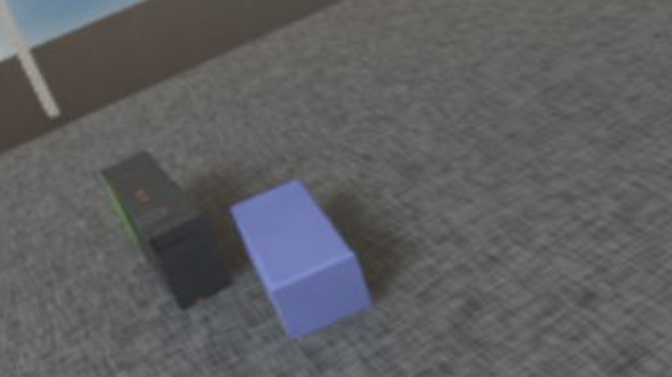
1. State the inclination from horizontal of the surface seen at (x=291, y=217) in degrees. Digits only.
0
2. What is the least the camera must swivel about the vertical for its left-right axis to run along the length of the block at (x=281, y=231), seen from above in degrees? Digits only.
72
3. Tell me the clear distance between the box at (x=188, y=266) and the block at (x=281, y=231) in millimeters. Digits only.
12
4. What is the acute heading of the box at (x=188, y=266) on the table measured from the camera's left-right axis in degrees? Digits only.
63
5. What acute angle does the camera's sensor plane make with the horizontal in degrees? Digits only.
63
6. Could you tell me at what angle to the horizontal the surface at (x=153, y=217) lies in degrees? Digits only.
0
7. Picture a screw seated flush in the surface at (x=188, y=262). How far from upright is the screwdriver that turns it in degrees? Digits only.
90
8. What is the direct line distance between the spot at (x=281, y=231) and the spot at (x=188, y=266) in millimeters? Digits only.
48
